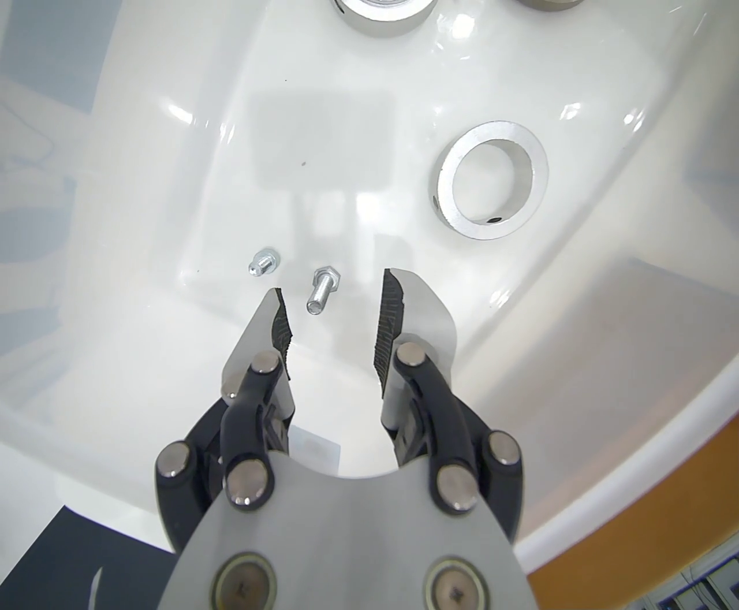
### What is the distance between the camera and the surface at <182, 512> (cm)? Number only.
5.7

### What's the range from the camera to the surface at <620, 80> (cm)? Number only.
11.4

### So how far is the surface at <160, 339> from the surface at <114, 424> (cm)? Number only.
10.0

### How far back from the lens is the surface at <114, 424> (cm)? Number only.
20.7

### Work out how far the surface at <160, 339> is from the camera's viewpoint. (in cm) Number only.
17.4

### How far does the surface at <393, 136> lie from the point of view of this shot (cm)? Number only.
12.7

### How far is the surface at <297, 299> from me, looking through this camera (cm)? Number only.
16.1

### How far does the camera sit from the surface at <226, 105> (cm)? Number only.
12.3

